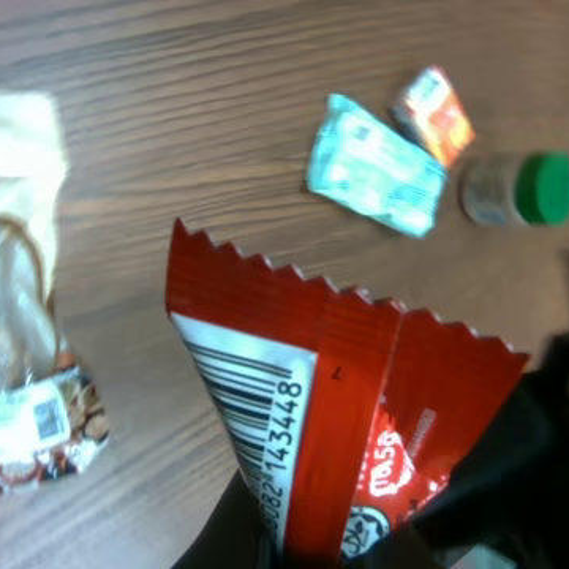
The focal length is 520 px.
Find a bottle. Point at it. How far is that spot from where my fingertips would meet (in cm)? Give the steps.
Where the fingertips would meet: pixel (294, 467), depth ≈ 9.5 cm
Bottle: pixel (517, 187), depth ≈ 45.5 cm
Ahead = object depth - fingertip depth = 45.5 - 9.5 = 36.0 cm
Right of the fingertips ≈ 19.4 cm
Down from the fingertips ≈ -12.1 cm
Distance = √(ahead² + right² + down²) = √(36.0² + 19.4² + (-12.1)²) = 42.6 cm
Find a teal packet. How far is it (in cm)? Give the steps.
Position in the image: (373, 173)
Opposite edges: (357, 212), (394, 133)
Size in the image = √((394 - 357)² + (212 - 133)²) = 87 px
Actual size ≈ 7.2 cm
Depth = focal length · actual size / size in the image = 520 · 7.2 / 87 = 43.0 cm
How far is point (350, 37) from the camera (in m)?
0.411
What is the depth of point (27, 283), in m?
0.288
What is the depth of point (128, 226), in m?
0.332
